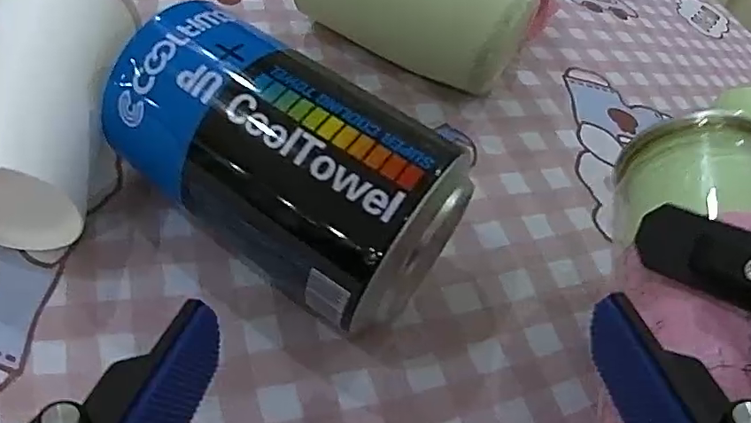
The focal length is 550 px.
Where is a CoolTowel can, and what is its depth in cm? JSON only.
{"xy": [341, 194], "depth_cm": 13.5}
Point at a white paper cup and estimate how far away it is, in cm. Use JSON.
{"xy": [26, 130], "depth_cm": 13.3}
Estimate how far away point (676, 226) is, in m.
0.128
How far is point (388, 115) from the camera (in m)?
0.153
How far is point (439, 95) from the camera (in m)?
0.270
